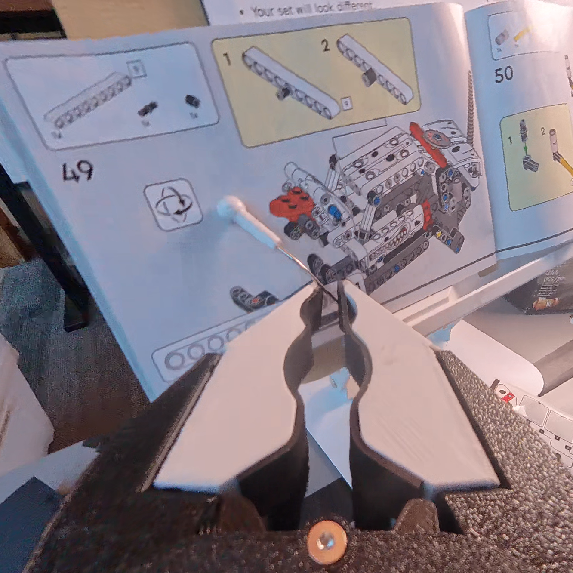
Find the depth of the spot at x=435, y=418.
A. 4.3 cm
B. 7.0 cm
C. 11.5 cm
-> B.
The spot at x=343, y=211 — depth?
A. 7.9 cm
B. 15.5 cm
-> B.
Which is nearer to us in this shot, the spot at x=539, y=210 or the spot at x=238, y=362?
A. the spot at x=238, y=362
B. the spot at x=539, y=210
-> A.
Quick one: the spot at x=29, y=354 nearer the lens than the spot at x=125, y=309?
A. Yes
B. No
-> B.
